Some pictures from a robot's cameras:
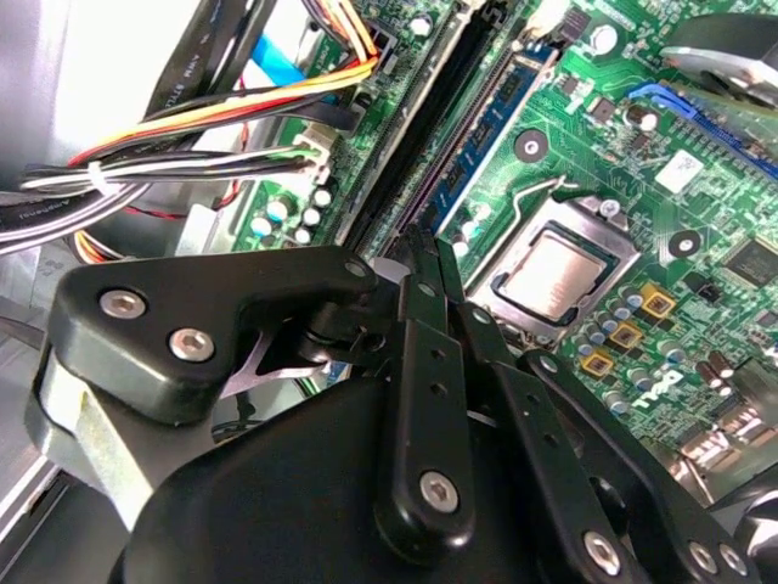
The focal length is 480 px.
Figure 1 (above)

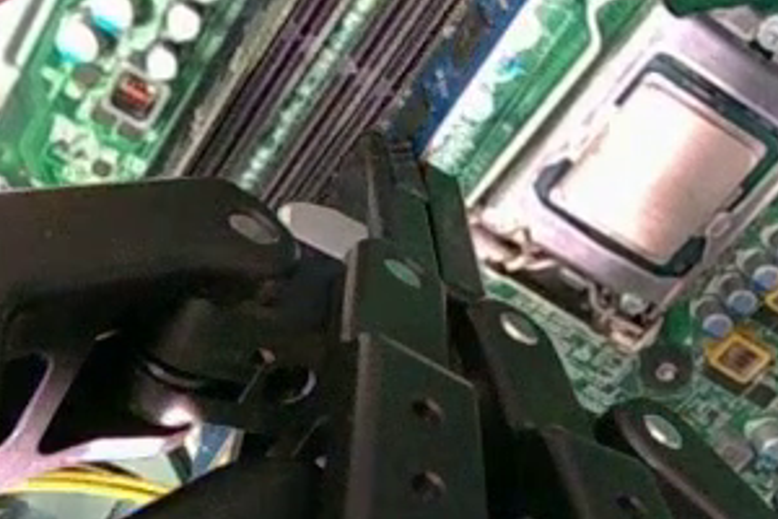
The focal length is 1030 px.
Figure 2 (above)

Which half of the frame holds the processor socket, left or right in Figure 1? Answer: right
